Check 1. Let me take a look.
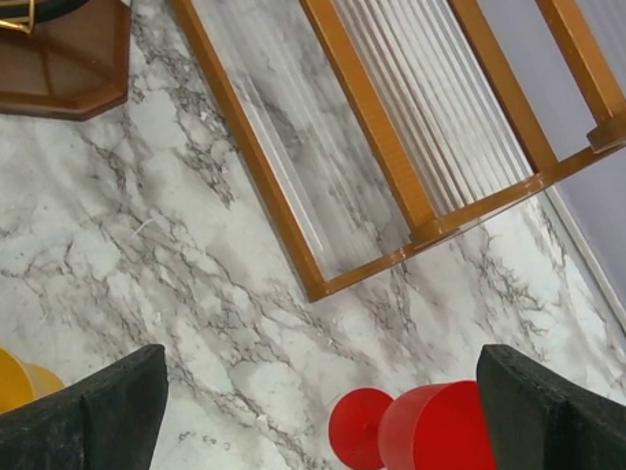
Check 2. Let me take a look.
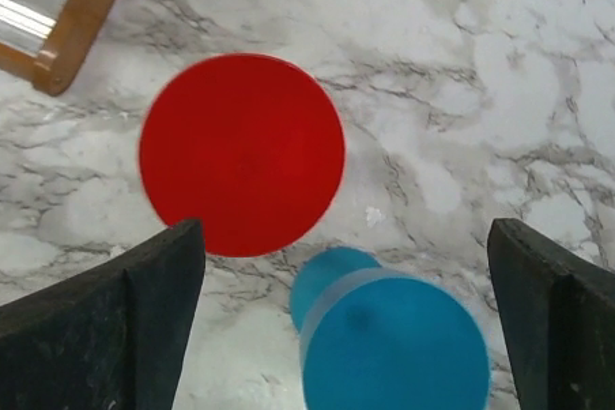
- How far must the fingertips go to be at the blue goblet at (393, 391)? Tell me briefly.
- About 13.5 cm from the blue goblet at (393, 391).
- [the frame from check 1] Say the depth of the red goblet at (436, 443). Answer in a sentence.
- The camera is 33.3 cm from the red goblet at (436, 443).
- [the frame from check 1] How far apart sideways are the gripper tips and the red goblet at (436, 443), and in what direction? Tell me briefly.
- About 6.2 cm to the right.
